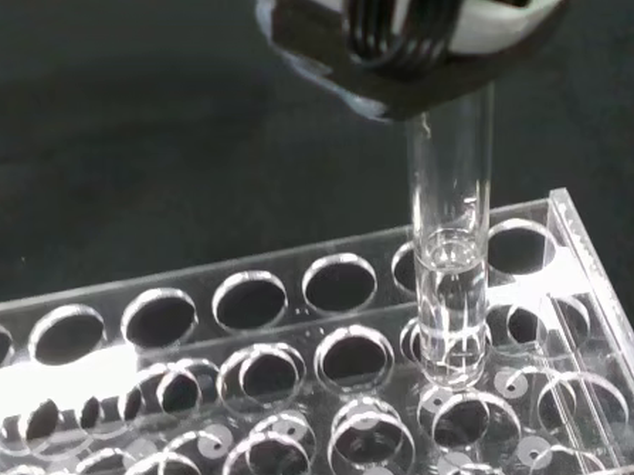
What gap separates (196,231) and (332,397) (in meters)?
0.144

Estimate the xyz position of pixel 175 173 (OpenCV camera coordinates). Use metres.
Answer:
(-0.060, -0.027, 0.369)

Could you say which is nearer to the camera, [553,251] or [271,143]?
[553,251]

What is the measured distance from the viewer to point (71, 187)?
37.0 cm

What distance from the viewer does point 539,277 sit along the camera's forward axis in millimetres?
228

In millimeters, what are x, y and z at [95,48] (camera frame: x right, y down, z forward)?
(-109, -93, 436)

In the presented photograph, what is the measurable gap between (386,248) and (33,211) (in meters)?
0.188

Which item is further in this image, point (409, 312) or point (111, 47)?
point (111, 47)

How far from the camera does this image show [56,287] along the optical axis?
333 millimetres

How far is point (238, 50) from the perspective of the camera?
1.386ft

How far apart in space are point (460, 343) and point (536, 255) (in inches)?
2.05

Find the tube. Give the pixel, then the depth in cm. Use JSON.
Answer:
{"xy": [451, 244], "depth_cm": 18.4}

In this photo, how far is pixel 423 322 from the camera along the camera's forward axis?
20.6 centimetres

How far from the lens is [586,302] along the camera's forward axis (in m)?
0.213

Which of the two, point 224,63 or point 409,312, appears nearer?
point 409,312

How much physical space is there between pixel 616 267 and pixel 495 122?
8.9 cm

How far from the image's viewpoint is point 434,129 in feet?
0.533

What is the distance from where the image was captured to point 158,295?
0.232 meters
